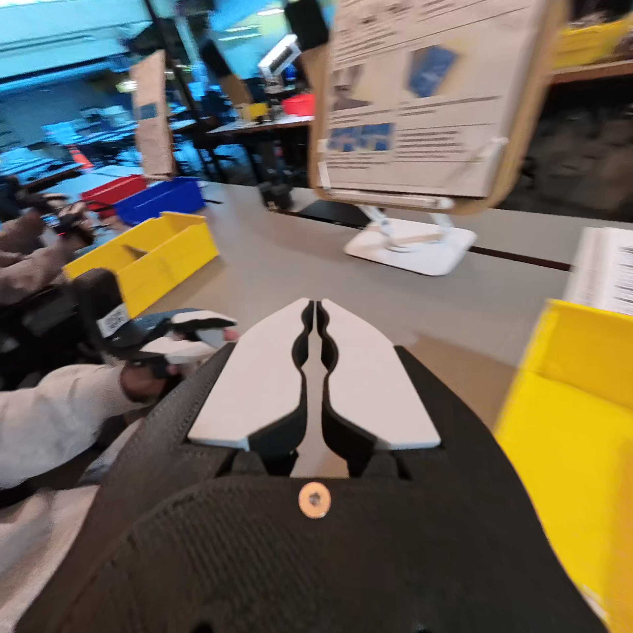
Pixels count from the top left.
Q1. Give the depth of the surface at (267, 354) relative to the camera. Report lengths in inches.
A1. About 3.6 inches

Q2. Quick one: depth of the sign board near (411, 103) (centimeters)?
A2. About 36.8 centimeters

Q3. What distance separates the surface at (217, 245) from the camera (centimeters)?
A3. About 77.0 centimeters

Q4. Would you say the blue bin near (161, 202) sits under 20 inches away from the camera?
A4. No

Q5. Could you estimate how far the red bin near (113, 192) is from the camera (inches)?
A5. About 50.1 inches

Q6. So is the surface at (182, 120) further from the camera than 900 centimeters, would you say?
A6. No

